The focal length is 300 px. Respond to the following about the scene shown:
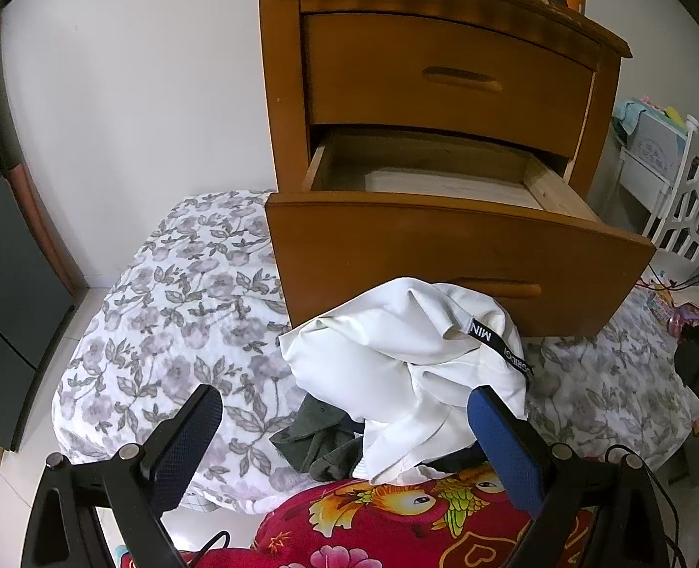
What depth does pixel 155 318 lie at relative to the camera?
0.453 meters

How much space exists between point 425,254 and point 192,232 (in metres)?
0.603

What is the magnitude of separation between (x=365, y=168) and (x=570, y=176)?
32.0 cm

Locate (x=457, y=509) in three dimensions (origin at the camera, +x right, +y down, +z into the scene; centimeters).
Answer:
(7.3, 14.7, 14.9)

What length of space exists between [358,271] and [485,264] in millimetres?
102

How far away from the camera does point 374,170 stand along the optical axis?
447mm

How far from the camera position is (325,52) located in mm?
267

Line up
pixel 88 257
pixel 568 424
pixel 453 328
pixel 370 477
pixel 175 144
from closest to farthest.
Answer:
pixel 453 328 → pixel 370 477 → pixel 568 424 → pixel 175 144 → pixel 88 257

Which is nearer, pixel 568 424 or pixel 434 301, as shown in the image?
pixel 434 301

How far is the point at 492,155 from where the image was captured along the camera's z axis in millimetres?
432

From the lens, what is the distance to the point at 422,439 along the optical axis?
8.29 inches

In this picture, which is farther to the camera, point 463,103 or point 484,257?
point 463,103

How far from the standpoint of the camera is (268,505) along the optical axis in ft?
0.885

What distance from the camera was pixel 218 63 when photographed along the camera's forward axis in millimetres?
536

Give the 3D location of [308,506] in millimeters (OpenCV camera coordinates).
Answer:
(-31, 174, 188)

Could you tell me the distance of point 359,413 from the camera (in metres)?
0.251

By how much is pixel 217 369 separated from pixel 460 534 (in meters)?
0.371

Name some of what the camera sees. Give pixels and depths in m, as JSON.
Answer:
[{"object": "red flowered blanket", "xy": [393, 544], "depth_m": 0.128}, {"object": "floral bedsheet", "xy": [172, 309], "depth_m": 0.469}, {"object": "dark green cloth", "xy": [324, 441], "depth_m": 0.291}, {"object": "crumpled white garment", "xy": [413, 353], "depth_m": 0.222}]
